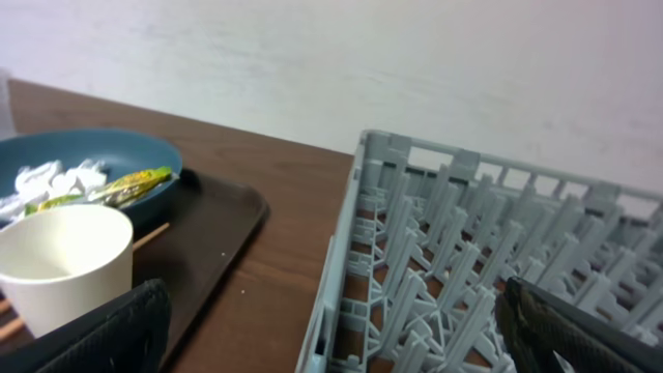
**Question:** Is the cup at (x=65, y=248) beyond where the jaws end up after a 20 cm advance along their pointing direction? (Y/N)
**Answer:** N

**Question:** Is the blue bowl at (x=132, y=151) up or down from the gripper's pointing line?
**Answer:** down

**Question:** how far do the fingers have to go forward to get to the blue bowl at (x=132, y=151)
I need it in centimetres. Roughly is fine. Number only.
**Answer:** 34

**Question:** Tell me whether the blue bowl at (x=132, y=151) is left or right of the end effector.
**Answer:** left

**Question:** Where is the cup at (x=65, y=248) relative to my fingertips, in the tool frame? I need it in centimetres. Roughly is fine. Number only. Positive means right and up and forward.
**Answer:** [-19, -7, 13]

